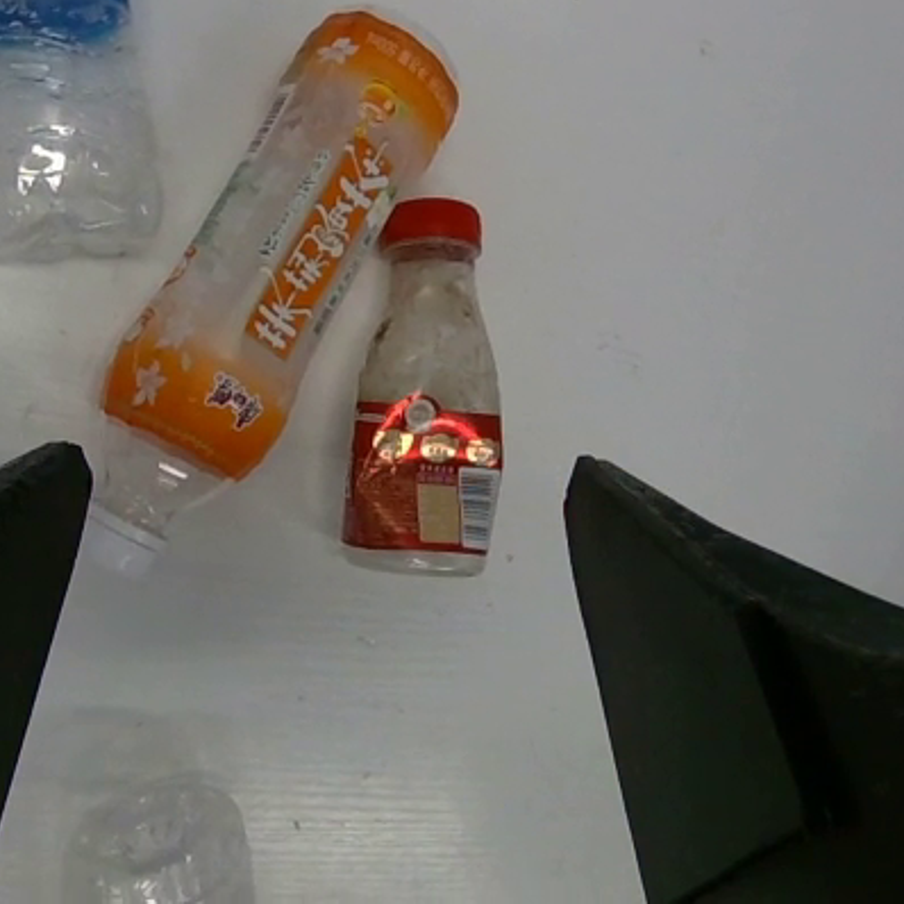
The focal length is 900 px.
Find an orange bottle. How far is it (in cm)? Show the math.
Pixel: (205, 375)
Edge pixels: (106, 558), (402, 26)
Size in pixels = √((402 - 106)² + (558 - 26)²) = 609 px
Physical size ≈ 20.9 cm
Distance = focal length · physical size / size in pixels = 900 · 20.9 / 609 = 30.9 cm
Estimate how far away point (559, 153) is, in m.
0.416
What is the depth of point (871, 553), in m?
0.490
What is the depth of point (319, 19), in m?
0.370
